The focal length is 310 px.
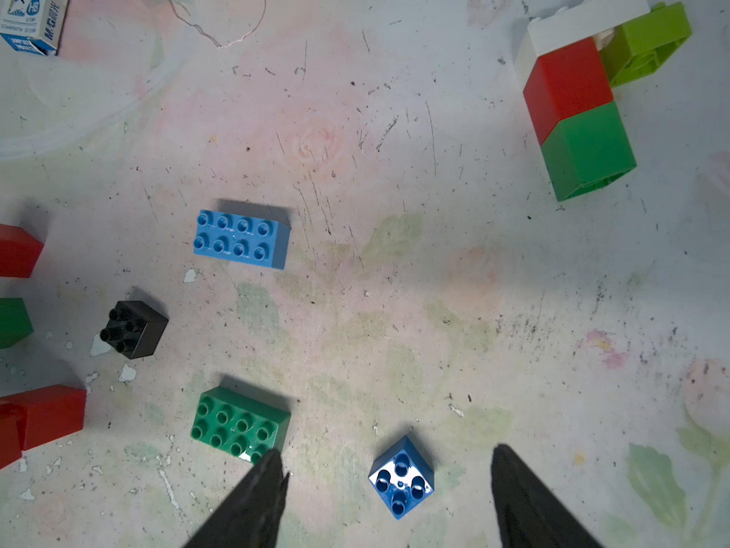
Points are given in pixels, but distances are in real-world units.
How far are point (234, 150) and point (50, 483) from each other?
0.31 meters

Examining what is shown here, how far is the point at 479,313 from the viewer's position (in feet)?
0.69

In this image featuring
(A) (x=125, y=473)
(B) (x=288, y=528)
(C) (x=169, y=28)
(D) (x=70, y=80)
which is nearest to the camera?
(B) (x=288, y=528)

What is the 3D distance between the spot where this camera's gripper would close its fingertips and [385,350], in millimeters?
130

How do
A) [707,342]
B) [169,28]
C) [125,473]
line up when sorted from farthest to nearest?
1. [169,28]
2. [125,473]
3. [707,342]

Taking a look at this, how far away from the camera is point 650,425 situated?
184 millimetres

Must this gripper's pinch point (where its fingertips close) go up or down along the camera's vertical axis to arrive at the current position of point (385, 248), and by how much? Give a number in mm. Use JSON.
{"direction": "up", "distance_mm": 71}

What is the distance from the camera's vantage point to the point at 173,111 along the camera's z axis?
27.9cm

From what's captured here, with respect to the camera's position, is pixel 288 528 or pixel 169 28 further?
pixel 169 28

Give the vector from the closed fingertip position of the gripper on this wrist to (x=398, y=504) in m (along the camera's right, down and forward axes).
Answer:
(0.016, 0.086, 0.101)

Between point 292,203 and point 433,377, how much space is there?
0.16 meters

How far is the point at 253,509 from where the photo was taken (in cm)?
7.3

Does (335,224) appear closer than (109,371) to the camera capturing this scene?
Yes

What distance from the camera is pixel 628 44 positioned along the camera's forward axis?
6.85 inches

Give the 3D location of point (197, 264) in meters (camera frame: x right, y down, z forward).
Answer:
(-0.137, -0.007, 0.262)

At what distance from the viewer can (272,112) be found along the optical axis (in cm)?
25.8

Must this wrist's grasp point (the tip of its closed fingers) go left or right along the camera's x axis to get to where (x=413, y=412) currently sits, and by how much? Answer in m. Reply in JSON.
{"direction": "right", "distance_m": 0.030}

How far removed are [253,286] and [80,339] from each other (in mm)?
171

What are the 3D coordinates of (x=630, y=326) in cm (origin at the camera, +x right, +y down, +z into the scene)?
(17.3, 3.2, 19.0)

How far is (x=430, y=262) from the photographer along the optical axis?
221mm

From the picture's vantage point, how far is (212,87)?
0.27 metres

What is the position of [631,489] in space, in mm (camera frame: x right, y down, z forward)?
(170, 128, 183)

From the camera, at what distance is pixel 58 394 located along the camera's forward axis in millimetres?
263

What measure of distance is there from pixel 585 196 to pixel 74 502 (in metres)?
0.47

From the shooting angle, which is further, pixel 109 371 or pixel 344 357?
pixel 109 371

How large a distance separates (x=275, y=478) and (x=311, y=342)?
0.490 feet

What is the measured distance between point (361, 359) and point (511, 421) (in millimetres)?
110
